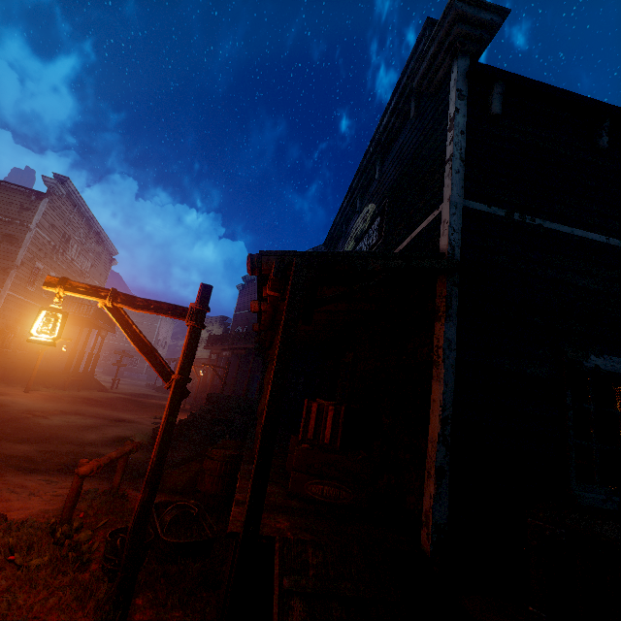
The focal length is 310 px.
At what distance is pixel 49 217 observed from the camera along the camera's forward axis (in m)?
19.4

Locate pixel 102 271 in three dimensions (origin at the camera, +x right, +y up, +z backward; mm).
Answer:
(-19910, 3759, -29703)

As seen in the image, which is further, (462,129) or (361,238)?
(361,238)

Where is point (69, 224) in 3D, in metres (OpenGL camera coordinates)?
(-16.95, 6.04, -21.83)

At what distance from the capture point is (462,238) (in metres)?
3.95

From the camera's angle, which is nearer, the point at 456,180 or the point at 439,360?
the point at 439,360

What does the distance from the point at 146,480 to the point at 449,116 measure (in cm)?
607

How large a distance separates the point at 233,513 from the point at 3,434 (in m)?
8.98

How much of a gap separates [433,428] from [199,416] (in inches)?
483

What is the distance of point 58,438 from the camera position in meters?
8.76

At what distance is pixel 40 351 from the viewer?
16406 mm

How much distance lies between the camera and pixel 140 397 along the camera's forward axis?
23953mm

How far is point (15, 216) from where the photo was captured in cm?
1791

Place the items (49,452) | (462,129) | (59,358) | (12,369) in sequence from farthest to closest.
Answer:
(59,358) > (12,369) > (49,452) > (462,129)

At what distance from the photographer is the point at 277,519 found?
3252mm

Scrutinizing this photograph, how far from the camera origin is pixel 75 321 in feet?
75.9

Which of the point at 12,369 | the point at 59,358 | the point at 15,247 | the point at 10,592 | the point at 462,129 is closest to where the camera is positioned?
the point at 10,592

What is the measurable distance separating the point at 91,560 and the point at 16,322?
70.8ft

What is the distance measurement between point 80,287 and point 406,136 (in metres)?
6.47

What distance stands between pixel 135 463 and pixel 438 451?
24.9 feet

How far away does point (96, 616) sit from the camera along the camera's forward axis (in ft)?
9.56

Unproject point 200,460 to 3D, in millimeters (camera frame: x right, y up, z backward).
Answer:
(-2254, -3068, -6355)

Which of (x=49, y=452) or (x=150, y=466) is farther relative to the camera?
(x=49, y=452)
